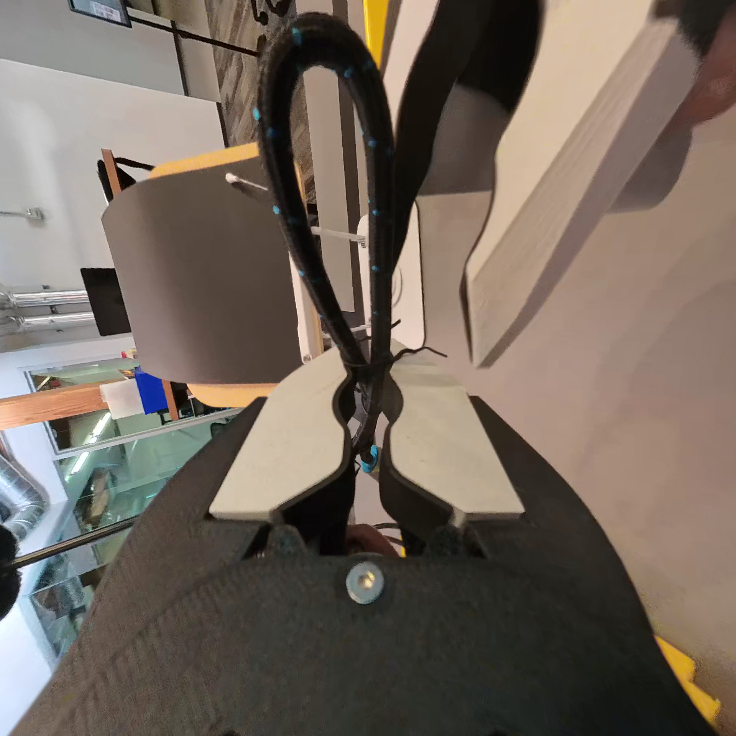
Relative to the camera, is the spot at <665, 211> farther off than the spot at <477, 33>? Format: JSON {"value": true}
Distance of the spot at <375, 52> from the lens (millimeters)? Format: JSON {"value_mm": 292}
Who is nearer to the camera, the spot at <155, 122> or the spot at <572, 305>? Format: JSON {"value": "spot at <572, 305>"}
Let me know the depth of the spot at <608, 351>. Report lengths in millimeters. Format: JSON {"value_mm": 268}
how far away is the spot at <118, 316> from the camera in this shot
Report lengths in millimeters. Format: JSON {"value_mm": 1523}
